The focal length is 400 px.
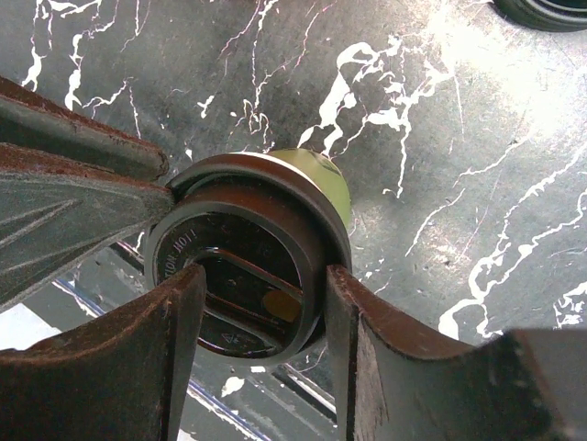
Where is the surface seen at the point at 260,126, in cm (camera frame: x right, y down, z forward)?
(-2.1, -5.9, 25.2)

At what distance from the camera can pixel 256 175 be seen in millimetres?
139

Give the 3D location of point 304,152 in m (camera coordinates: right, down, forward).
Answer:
(0.006, -0.039, 0.233)

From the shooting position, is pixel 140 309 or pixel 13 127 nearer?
pixel 140 309

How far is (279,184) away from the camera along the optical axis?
0.138 meters

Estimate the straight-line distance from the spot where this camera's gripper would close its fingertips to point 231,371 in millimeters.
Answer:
214

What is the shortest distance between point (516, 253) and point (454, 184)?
56 millimetres

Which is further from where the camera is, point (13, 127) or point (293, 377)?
point (293, 377)

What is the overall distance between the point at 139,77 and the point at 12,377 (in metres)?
0.255

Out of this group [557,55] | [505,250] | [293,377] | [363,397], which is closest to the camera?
[363,397]

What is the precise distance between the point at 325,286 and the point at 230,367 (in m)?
0.225

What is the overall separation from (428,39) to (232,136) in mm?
127

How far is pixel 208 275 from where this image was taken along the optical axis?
0.478ft

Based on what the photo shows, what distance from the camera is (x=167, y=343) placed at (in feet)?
0.324

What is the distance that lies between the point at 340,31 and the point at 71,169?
0.540 ft

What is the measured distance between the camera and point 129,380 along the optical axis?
7.4 cm

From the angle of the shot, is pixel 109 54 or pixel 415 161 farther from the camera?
pixel 109 54

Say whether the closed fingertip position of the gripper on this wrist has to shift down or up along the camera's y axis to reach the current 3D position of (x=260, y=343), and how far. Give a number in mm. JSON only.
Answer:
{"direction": "down", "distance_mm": 27}

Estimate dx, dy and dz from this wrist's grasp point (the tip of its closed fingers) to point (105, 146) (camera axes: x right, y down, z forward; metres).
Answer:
(-0.059, -0.047, 0.000)

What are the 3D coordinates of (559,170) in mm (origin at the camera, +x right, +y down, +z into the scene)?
(144, -27, 219)

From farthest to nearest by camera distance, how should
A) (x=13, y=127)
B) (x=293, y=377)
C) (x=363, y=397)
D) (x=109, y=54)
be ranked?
(x=293, y=377) → (x=109, y=54) → (x=13, y=127) → (x=363, y=397)

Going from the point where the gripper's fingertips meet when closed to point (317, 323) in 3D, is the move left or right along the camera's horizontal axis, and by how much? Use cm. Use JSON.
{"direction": "right", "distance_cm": 2.1}

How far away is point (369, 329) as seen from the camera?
8.3 centimetres

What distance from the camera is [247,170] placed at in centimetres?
13.9

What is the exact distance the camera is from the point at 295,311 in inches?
5.61

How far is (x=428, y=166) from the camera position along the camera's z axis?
23.4 cm

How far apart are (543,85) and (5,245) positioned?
25.0 cm
